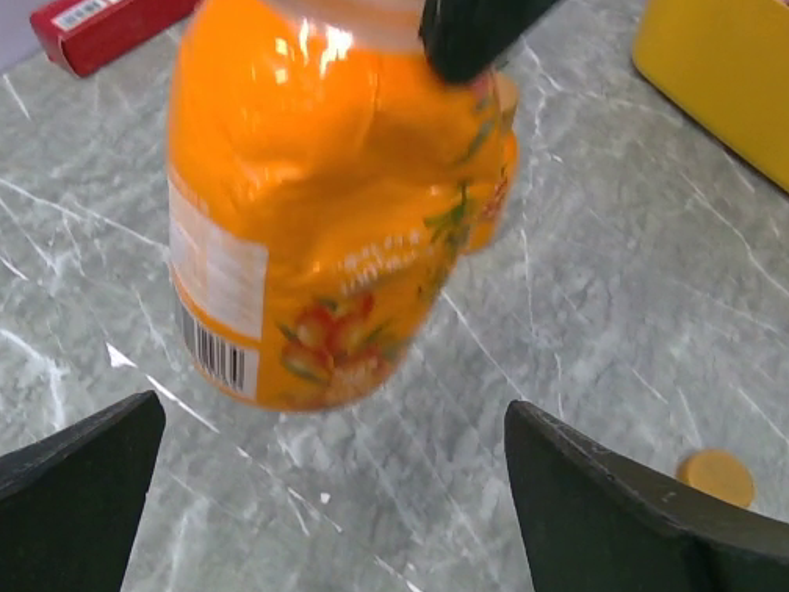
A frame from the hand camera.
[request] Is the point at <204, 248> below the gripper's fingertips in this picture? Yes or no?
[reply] No
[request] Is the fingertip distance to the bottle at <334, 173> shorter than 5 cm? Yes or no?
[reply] No
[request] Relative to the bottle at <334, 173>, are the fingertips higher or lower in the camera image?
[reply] Lower
